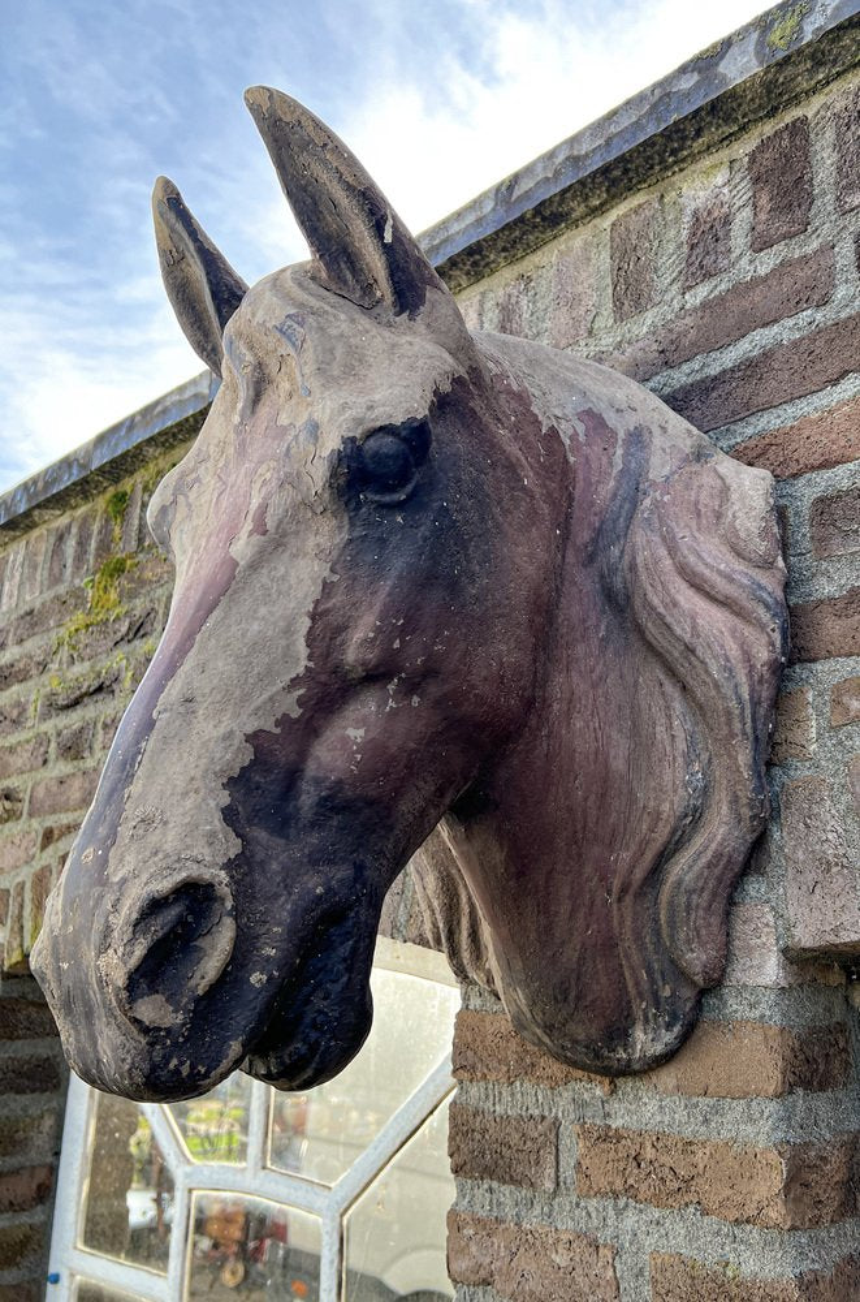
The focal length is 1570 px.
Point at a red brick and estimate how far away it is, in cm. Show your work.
Pixel: (721, 1177)
Opposite edges: (578, 1162), (851, 1190)
Span in the image = sqrt((851 - 578)**2 + (1190 - 1162)**2) = 274 px
Actual span ~ 16.8 cm
Distance from the camera = focal length * actual span / span in the image = 1570 * 16.8 / 274 = 96.3 cm
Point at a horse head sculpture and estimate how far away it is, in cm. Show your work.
Pixel: (415, 675)
Opposite edges: (329, 1073), (361, 167)
Span in the image = sqrt((361 - 329)**2 + (1073 - 167)**2) = 907 px
Actual span ~ 53.1 cm
Distance from the camera = focal length * actual span / span in the image = 1570 * 53.1 / 907 = 91.9 cm
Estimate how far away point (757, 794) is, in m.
0.965
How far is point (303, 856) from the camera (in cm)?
83.7
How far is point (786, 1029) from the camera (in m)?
0.959
